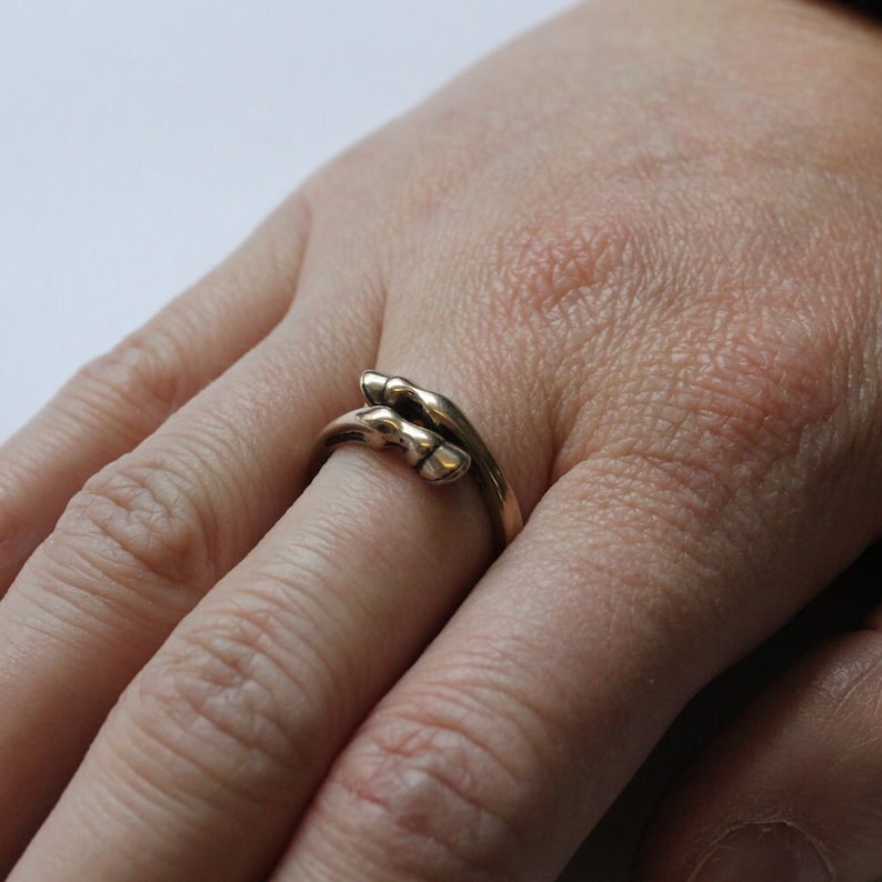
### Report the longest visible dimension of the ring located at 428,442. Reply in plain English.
close to 0.020 metres

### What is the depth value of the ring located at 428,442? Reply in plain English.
Roughly 0.160 metres from the viewpoint.

